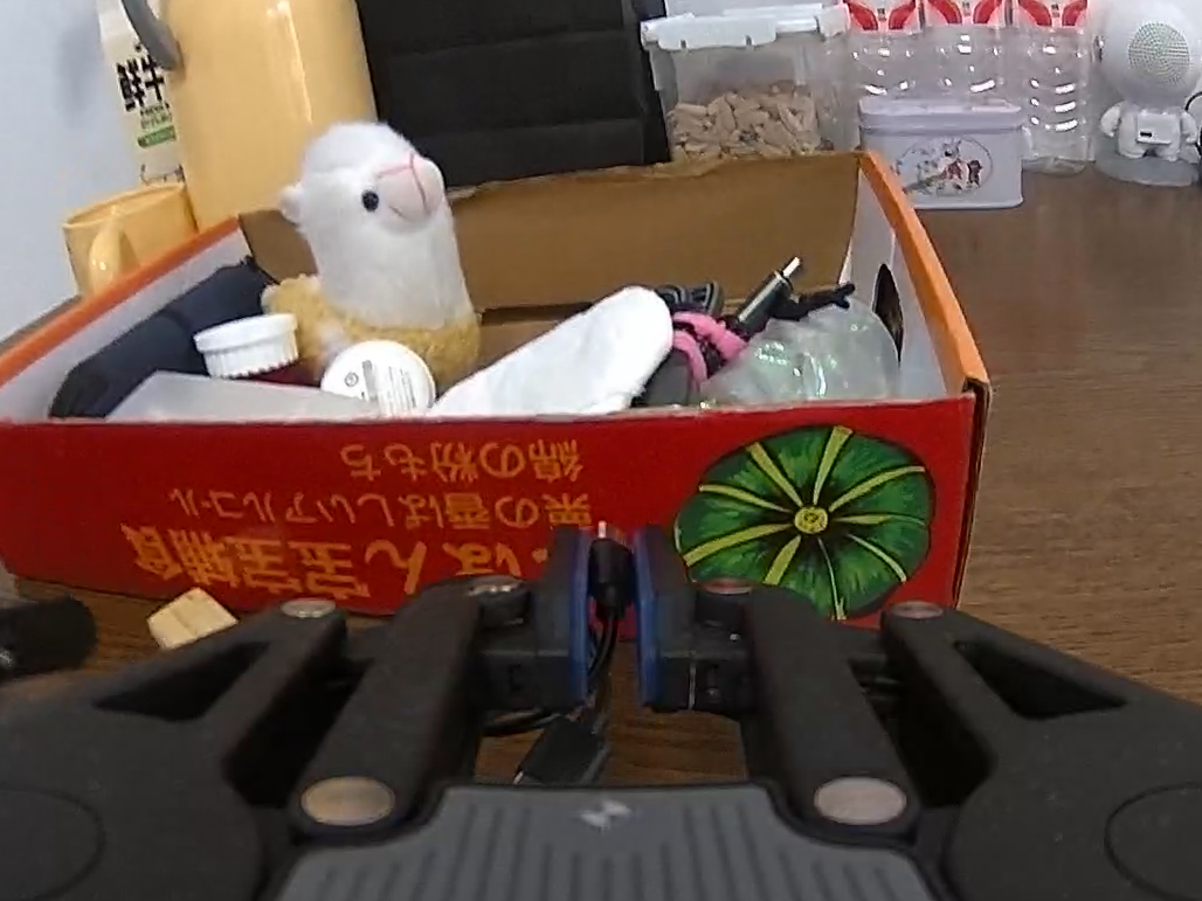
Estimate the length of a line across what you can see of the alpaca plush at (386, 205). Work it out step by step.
Physical span ~ 7.4 cm
Edge pixels: (369, 337), (396, 132)
Span in the image = sqrt((396 - 369)**2 + (337 - 132)**2) = 207 px
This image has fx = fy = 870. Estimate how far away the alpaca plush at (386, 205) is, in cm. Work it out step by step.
Depth = focal length * physical span / span in the image = 870 * 7.4 / 207 = 31.1 cm
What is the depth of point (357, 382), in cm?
29.3
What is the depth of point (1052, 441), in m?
0.27
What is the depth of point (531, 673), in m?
0.09
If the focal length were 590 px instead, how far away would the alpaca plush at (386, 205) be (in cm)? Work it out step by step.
Depth = focal length * physical span / span in the image = 590 * 7.4 / 207 = 21.1 cm
